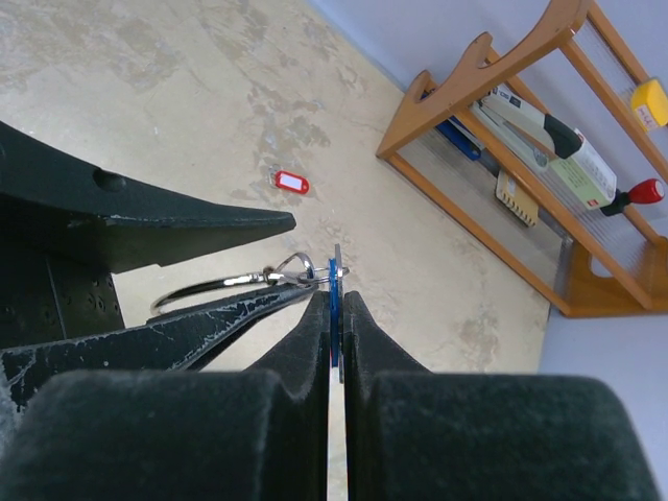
How far is the spot at pixel 85,242 to the spot at pixel 167,159? [inches]
=> 14.7 in
Is the spot at pixel 85,242 farther from the camera than the spot at pixel 347,140, or is it the other way around?
=> the spot at pixel 347,140
I'm wondering how far the spot at pixel 84,109 is from the spot at pixel 347,140. [inches]
=> 12.8 in
What's the distance to the spot at pixel 84,109 from the camera position? [inches]
=> 16.8 in
